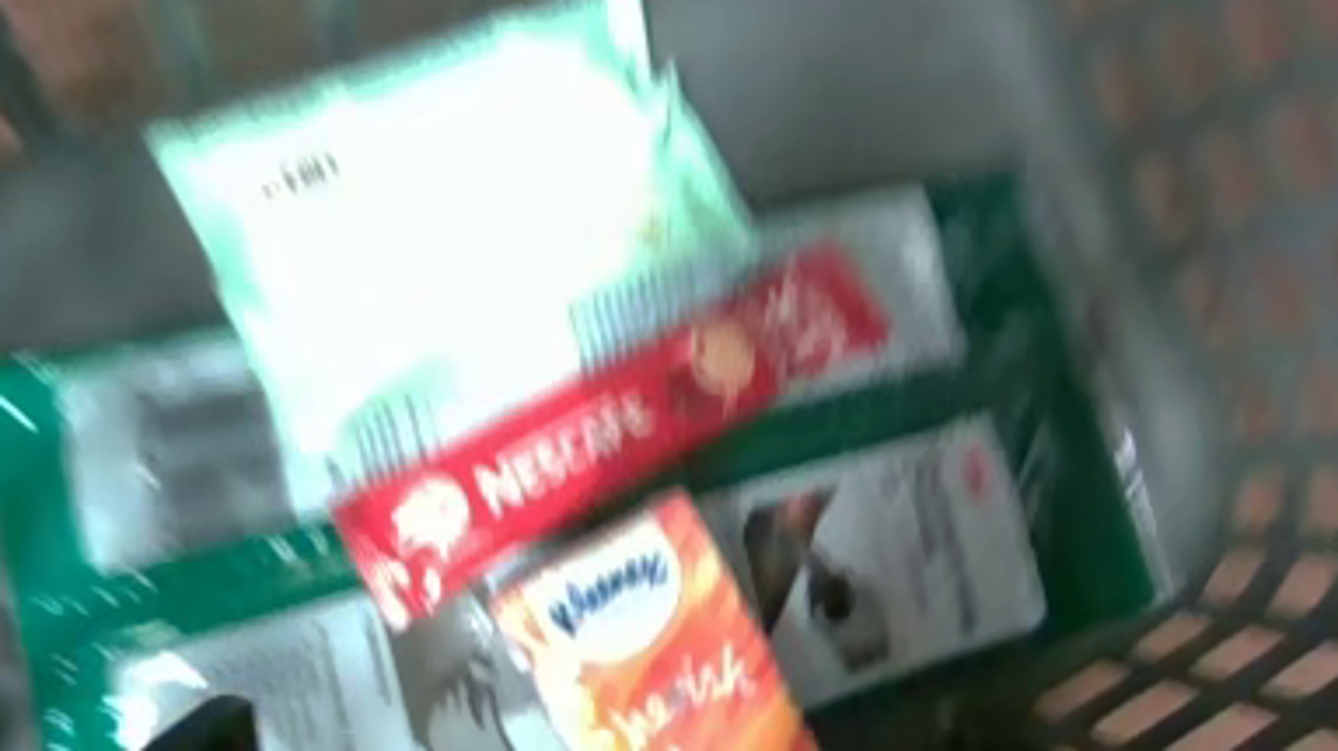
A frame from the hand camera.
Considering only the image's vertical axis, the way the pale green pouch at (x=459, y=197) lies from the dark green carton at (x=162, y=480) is up.
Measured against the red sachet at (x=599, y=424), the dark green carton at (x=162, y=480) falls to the left in the image.
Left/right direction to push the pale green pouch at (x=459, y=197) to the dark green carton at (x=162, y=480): left.
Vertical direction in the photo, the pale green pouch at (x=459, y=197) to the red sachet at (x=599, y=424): down.
